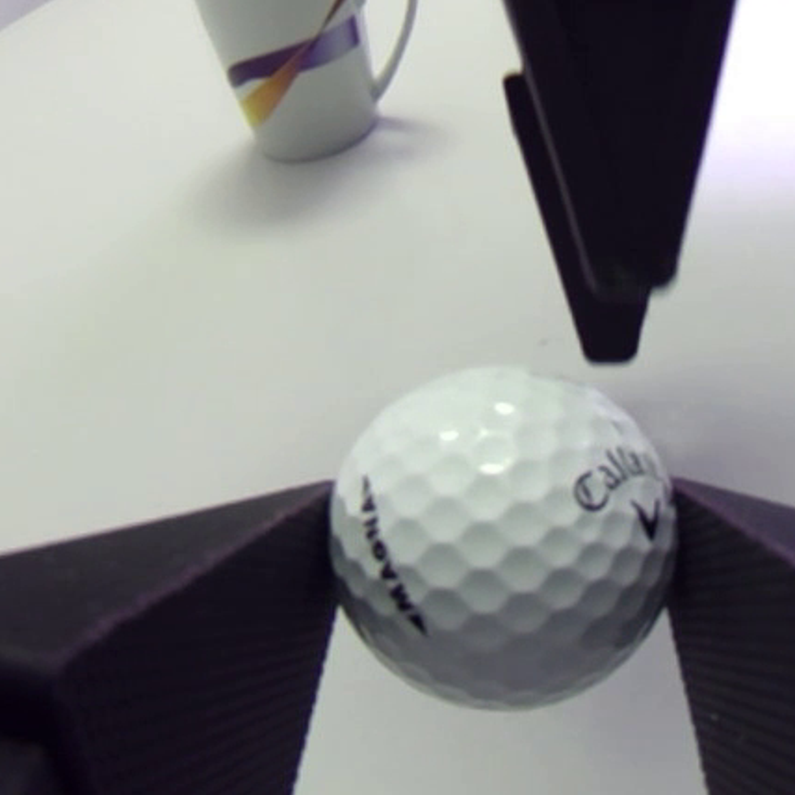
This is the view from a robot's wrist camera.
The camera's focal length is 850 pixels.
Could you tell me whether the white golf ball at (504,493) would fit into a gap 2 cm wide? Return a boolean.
False
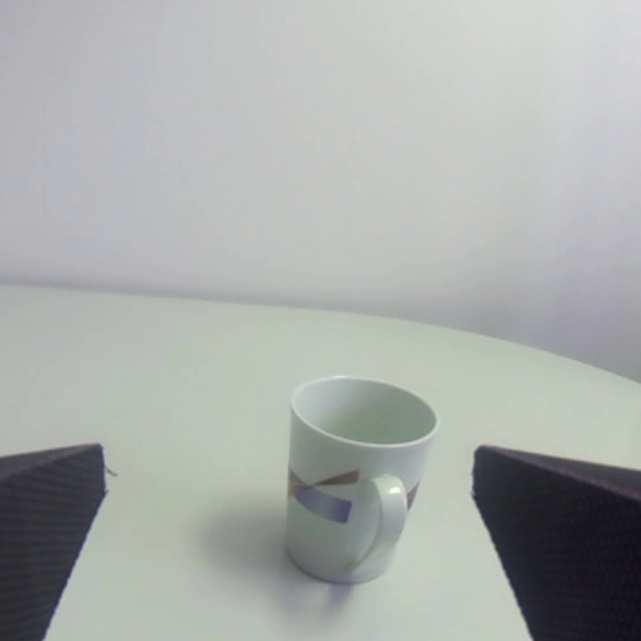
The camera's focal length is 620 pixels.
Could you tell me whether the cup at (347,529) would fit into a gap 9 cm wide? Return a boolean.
True
